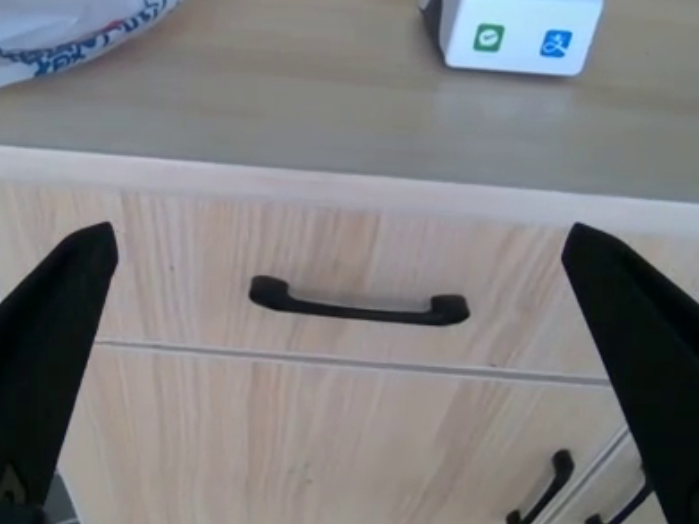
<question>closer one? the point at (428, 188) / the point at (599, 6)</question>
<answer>the point at (428, 188)</answer>
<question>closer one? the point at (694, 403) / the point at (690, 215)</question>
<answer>the point at (694, 403)</answer>
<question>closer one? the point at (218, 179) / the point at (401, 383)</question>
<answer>the point at (218, 179)</answer>
